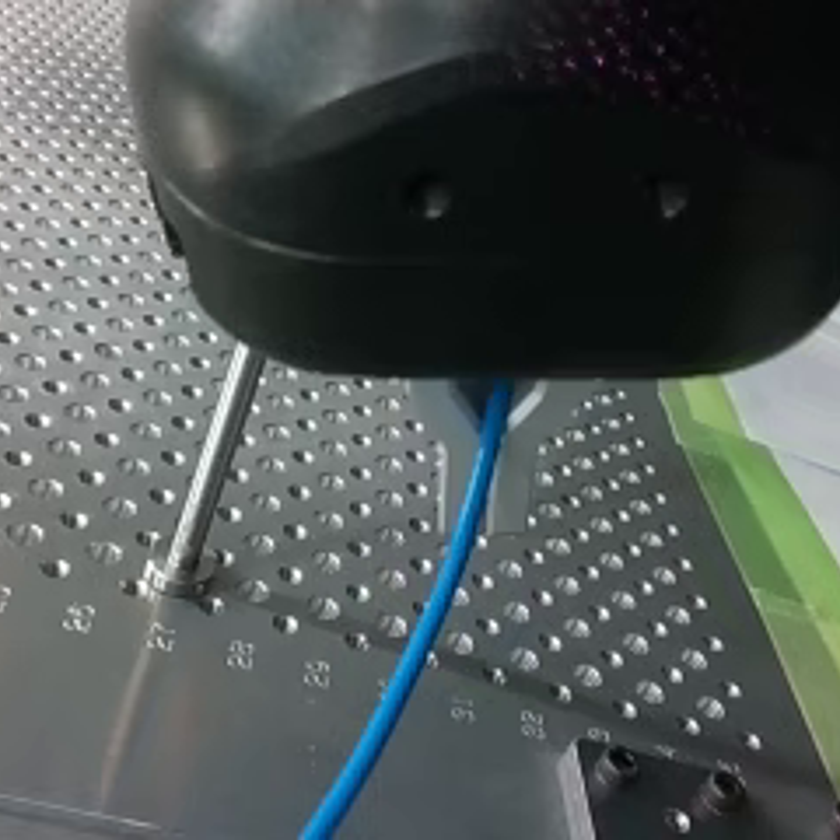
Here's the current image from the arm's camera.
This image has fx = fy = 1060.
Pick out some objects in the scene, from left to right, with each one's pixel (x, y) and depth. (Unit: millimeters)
- metal rod: [183, 568]; 274 mm
- black bolt: [614, 768]; 264 mm
- black bolt: [722, 792]; 271 mm

